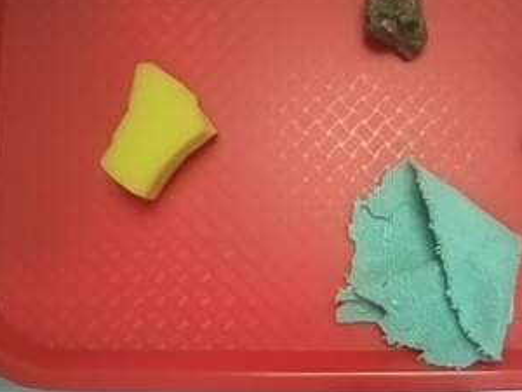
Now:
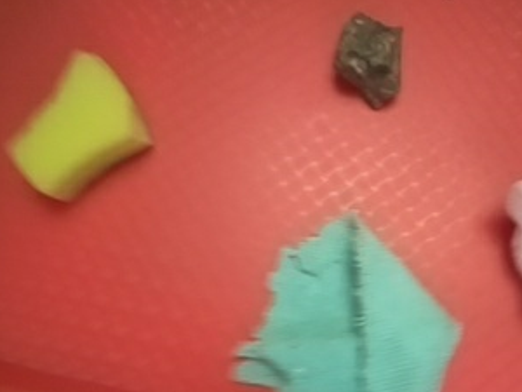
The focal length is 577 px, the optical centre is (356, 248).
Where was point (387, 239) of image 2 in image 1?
[443, 175]
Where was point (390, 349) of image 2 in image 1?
[469, 268]
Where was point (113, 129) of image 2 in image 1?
[190, 127]
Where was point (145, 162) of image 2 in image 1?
[214, 150]
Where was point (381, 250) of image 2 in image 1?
[441, 185]
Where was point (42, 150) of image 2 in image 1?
[128, 159]
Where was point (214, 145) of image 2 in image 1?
[272, 121]
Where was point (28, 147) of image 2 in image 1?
[114, 159]
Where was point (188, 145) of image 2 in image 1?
[249, 126]
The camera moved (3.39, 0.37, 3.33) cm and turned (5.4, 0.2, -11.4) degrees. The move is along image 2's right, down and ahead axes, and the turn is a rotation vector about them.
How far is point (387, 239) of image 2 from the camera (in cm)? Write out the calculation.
Match in image 1: (443, 175)
Lens distortion: small
Without the rotation = (443, 175) rotated by (-5.4, -0.2, 11.4) degrees = (448, 248)
Shift in x = 448 − 387 = 61 px
Pixels from centre = 448 − 356 = 92 px
Depth = (focal length × move right − pixels from centre × move ahead) / shift = (577 × 3.39 − 92 × 3.33) / 61 = (1956.03 − 306.36) / 61 = 1649.67 / 61 = 27.0 cm
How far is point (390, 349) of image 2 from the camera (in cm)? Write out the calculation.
Match in image 1: (469, 268)
Lens distortion: small
Without the rotation = (469, 268) rotated by (-5.4, -0.2, 11.4) degrees = (456, 344)
Shift in x = 456 − 390 = 66 px
Pixels from centre = 456 − 356 = 100 px
Depth = (focal length × move right − pixels from centre × move ahead) / shift = (577 × 3.39 − 100 × 3.33) / 66 = (1956.03 − 333) / 66 = 1623.03 / 66 = 24.6 cm
